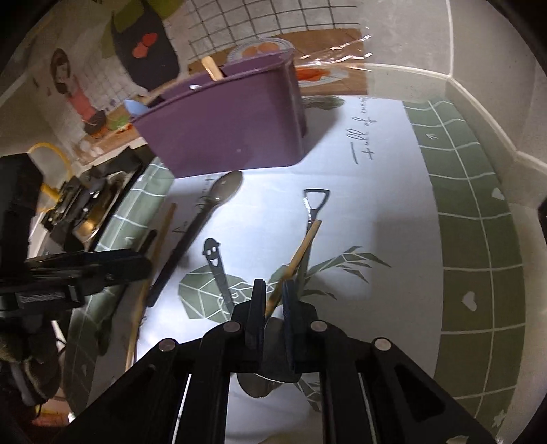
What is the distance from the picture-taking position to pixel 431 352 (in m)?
0.089

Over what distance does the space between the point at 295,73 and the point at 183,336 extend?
26.1cm

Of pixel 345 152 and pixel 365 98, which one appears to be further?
pixel 365 98

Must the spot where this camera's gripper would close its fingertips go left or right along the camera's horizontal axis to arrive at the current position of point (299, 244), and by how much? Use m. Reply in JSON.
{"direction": "right", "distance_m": 0.019}

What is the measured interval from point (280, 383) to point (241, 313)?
0.214 ft

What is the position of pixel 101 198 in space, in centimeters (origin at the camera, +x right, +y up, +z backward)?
(-29.1, 5.7, -26.9)

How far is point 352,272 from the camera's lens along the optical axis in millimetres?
136

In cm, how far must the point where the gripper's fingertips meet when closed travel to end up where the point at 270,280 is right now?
2.1

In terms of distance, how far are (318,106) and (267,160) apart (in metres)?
0.143

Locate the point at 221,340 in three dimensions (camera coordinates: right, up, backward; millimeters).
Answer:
(-19, -40, -69)

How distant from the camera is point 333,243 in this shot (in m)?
0.151

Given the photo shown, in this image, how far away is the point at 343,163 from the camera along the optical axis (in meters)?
0.191

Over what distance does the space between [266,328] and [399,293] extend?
9.0 centimetres

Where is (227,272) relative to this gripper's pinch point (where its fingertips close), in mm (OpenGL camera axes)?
(-37, 5, -34)

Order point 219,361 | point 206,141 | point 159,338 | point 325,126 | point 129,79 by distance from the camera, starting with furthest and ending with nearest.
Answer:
point 129,79 → point 325,126 → point 206,141 → point 159,338 → point 219,361

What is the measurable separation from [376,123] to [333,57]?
0.134 m

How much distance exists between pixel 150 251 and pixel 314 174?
19.0 centimetres

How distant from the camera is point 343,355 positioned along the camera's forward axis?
61 mm

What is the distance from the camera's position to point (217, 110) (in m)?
0.160

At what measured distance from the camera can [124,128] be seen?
1.467ft

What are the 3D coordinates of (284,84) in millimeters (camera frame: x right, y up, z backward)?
(10, 118, -139)

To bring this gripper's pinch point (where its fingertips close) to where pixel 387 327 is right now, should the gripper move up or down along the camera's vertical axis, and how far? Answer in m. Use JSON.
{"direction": "down", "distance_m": 0.024}

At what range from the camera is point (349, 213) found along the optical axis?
161mm

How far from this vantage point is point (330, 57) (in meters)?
0.227

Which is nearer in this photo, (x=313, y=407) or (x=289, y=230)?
(x=313, y=407)

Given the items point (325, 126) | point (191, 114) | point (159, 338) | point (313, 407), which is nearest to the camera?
point (313, 407)

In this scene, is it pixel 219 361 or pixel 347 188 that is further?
pixel 347 188
